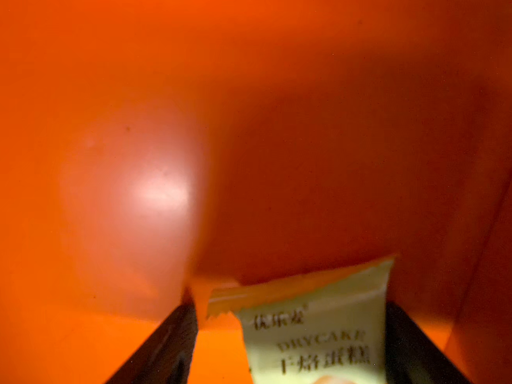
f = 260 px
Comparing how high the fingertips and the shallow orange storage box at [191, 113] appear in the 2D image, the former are lower.
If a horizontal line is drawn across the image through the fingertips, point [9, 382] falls below it.
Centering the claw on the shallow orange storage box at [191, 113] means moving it 0.02 meters to the left and 0.07 meters up.
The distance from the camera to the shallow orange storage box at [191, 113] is 0.07 meters.
